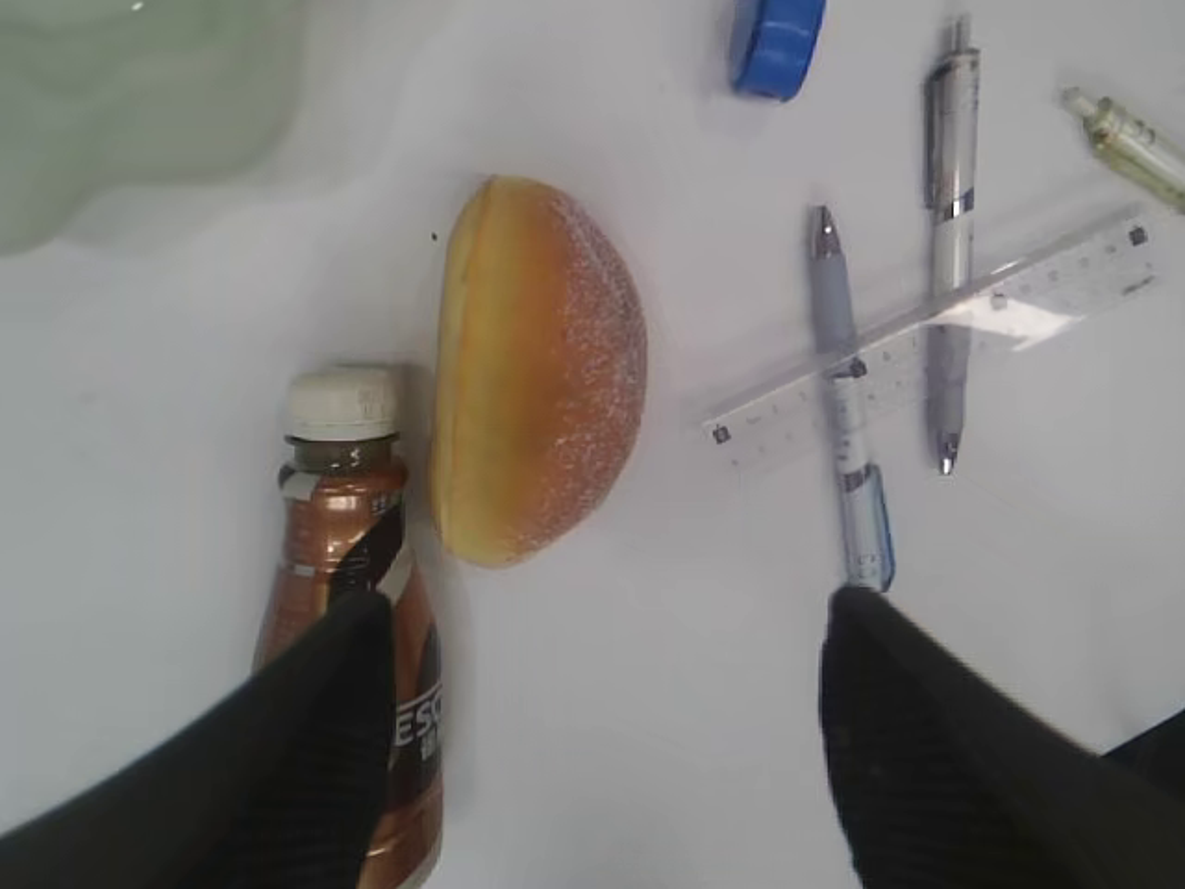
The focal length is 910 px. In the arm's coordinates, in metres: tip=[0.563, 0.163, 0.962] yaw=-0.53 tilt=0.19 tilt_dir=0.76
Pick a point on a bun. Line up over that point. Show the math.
Bun: pixel (539, 371)
Going straight down, the gripper lands at: (580, 443)
Offset right in the image ≈ -0.011 m
Offset up in the image ≈ 0.020 m
Image right, in the arm's axes = (cos(yaw), sin(yaw)) = (cos(-0.53), sin(-0.53)) = (0.863, -0.506)
Image up, in the arm's axes = (-sin(yaw), cos(yaw)) = (0.506, 0.863)
Move = offset right · image right + offset up · image up = -0.011 · (0.863, -0.506) + 0.020 · (0.506, 0.863) = (0.001, 0.023) m
New position = tip + move = (0.563, 0.163) + (0.001, 0.023) = (0.564, 0.186) m
Distance to move = √(0.001² + 0.023²) = 0.023 m
Lined up before the move (within 0.02 m)? 0.023 ≥ 0.02, so no
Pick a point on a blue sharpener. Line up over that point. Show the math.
Blue sharpener: pixel (778, 41)
Going straight down, the gripper lands at: (580, 443)
Offset right in the image ≈ 0.057 m
Offset up in the image ≈ 0.111 m
Image right, in the arm's axes = (cos(yaw), sin(yaw)) = (cos(-0.53), sin(-0.53)) = (0.863, -0.506)
Image up, in the arm's axes = (-sin(yaw), cos(yaw)) = (0.506, 0.863)
Move = offset right · image right + offset up · image up = 0.057 · (0.863, -0.506) + 0.111 · (0.506, 0.863) = (0.105, 0.067) m
New position = tip + move = (0.563, 0.163) + (0.105, 0.067) = (0.668, 0.230) m
Distance to move = √(0.105² + 0.067²) = 0.125 m
Lined up before the move (within 0.02 m)? 0.125 ≥ 0.02, so no
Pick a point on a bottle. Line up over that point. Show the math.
Bottle: pixel (354, 538)
Going straight down, the gripper lands at: (580, 443)
Offset right in the image ≈ -0.064 m
Offset up in the image ≈ -0.031 m
Image right, in the arm's axes = (cos(yaw), sin(yaw)) = (cos(-0.53), sin(-0.53)) = (0.863, -0.506)
Image up, in the arm's axes = (-sin(yaw), cos(yaw)) = (0.506, 0.863)
Move = offset right · image right + offset up · image up = -0.064 · (0.863, -0.506) + (-0.031) · (0.506, 0.863) = (-0.071, 0.006) m
New position = tip + move = (0.563, 0.163) + (-0.071, 0.006) = (0.492, 0.169) m
Distance to move = √((-0.071)² + 0.006²) = 0.071 m
Lined up before the move (within 0.02 m)? 0.071 ≥ 0.02, so no
